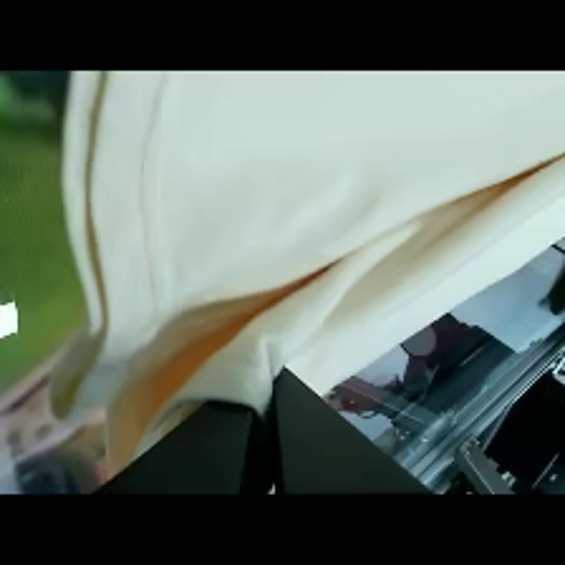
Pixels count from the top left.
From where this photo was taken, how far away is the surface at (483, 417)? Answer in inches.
27.7
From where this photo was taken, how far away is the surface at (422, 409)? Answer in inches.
22.2
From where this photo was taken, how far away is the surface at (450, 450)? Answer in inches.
26.0
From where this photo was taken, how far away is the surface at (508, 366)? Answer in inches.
26.7
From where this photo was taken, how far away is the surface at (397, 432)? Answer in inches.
21.7
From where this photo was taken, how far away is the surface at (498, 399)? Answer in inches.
28.5
